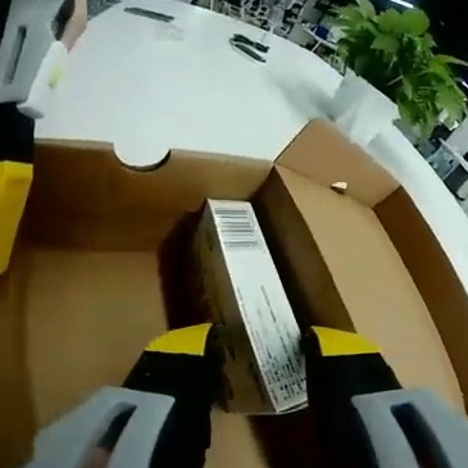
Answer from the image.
[request] Work out how far the barcode at <235, 222> is from the plant at <386, 45>. Measure in mm.
[reply] 482
[request] What's the grasp width for the barcode in mm?
[reply] 20
[request] Please report the distance between the lens and the plant. Measure in mm.
[reply] 398
